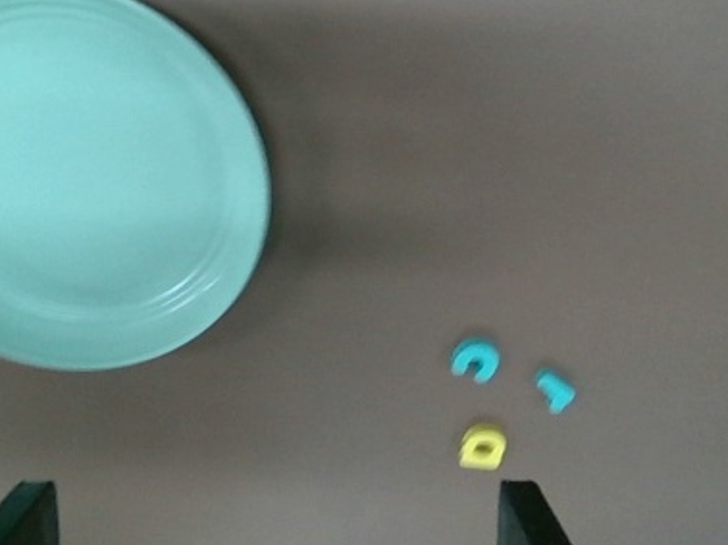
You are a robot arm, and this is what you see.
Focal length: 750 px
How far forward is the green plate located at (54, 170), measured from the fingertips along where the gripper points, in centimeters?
20.9 centimeters
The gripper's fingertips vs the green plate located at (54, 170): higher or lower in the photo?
lower
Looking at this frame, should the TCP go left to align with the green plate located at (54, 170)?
yes
